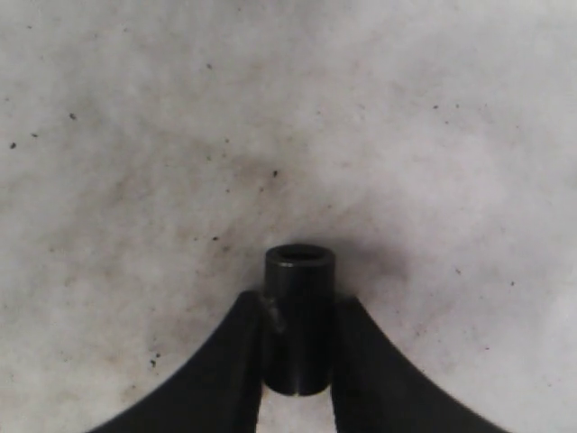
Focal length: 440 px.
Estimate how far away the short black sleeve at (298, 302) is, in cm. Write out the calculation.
Real size ≈ 3.6 cm
Opposite edges: (298, 244), (298, 395)
Apparent size = 395 - 244 = 151 px
Distance from the camera = focal length · real size / apparent size = 440 · 3.6 / 151 = 10.5 cm
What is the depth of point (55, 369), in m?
0.12
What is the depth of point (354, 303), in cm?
10.7
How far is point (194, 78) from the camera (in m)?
0.11
